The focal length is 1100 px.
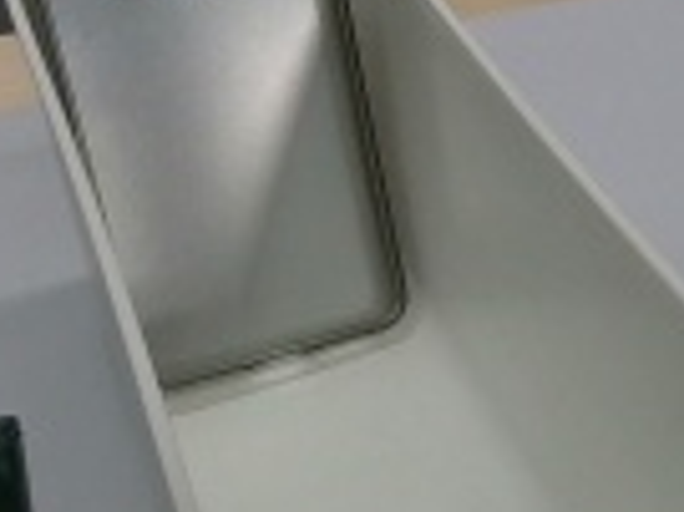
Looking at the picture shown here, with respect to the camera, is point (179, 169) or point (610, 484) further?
point (179, 169)

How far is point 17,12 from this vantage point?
276 millimetres

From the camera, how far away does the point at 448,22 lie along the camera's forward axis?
0.876ft

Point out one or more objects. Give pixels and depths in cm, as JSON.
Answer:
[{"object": "silver plate", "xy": [225, 149], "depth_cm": 30.2}, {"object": "bin", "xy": [676, 347], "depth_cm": 19.2}]

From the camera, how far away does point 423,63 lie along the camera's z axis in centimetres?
28.4

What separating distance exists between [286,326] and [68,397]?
0.203 ft

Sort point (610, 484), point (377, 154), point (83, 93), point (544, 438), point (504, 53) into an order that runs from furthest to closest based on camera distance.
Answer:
point (504, 53) > point (377, 154) > point (83, 93) > point (544, 438) > point (610, 484)

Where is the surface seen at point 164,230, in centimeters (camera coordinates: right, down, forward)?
(-4.6, -0.6, 30.0)

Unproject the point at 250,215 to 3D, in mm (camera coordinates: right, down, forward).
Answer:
(-24, -10, 305)

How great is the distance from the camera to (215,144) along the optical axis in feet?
0.990

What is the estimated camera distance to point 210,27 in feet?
0.982

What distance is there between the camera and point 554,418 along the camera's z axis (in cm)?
24.7

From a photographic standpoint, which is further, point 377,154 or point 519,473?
point 377,154

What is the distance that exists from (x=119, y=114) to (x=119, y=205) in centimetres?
2.3

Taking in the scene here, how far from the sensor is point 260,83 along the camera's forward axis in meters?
0.304

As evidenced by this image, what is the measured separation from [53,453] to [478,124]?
0.139 metres

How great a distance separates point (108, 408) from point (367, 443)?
7.2 centimetres

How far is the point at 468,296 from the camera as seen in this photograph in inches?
11.19
